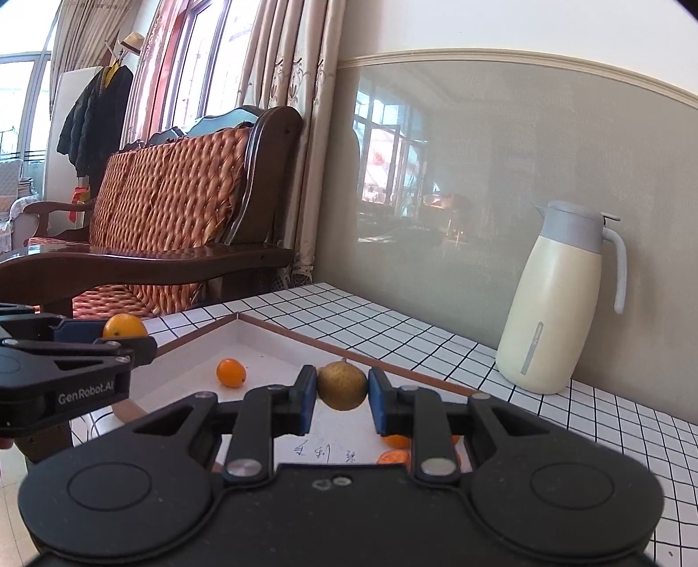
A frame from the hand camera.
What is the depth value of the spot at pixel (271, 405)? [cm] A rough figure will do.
9 centimeters.
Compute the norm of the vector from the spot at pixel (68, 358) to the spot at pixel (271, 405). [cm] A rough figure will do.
9 centimeters.
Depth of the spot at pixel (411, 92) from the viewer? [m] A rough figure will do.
0.62 meters.
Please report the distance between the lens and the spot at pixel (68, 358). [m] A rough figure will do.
0.10 meters.
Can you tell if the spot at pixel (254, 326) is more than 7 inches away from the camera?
Yes.
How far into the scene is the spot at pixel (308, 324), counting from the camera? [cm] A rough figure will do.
55 centimeters.
